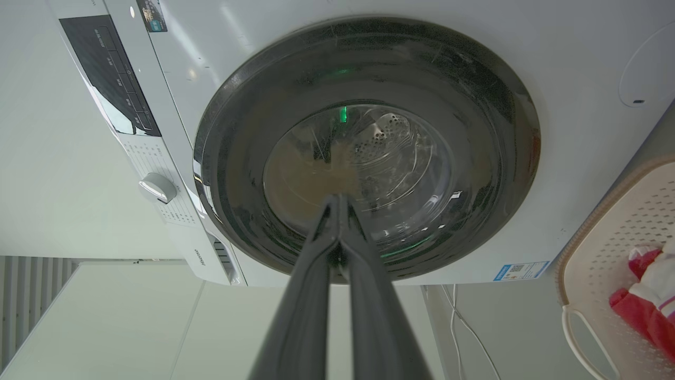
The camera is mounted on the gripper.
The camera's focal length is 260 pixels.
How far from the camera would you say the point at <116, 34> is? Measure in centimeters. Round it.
31 centimeters
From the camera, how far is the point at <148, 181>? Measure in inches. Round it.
17 inches
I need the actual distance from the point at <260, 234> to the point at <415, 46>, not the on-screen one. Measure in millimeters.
371 millimeters
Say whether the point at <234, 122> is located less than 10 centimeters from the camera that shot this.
no
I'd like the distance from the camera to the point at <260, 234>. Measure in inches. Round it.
18 inches
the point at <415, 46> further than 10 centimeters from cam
yes
